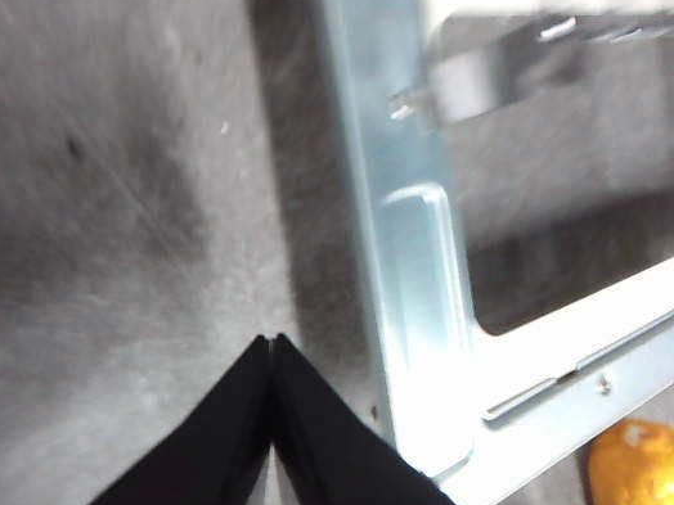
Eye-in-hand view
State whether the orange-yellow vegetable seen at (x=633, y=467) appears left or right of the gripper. right
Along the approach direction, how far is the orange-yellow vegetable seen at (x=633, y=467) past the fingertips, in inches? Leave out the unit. 3.0
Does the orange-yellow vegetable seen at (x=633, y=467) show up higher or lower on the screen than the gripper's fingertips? lower
